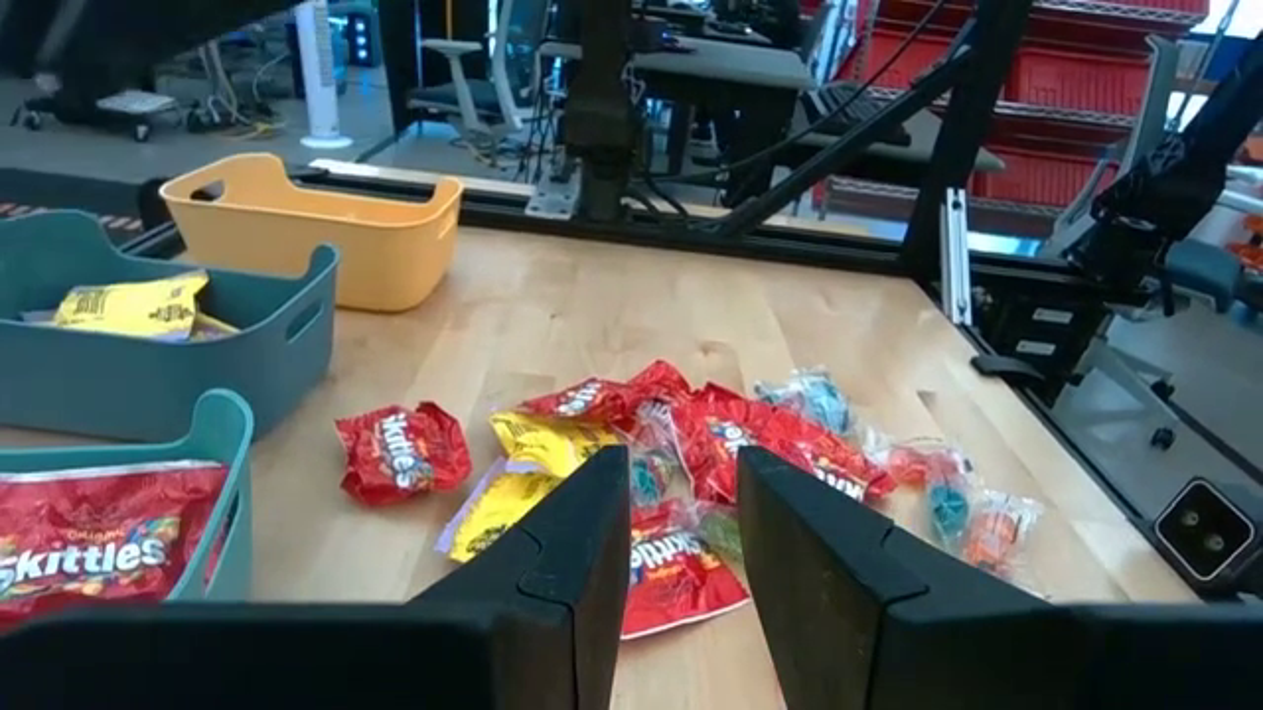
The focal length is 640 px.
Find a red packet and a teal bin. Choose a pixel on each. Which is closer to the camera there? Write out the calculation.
Red packet: at (405, 446), depth ≈ 34.9 cm
Teal bin: at (89, 383), depth ≈ 31.5 cm
Compare the depths: 31.5 < 34.9
Answer: teal bin
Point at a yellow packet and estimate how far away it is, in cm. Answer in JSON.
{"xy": [545, 444], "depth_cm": 36.3}
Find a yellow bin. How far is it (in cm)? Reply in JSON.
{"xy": [257, 229], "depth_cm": 46.0}
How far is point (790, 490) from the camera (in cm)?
8.6
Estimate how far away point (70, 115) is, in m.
3.541
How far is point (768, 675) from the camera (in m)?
0.277
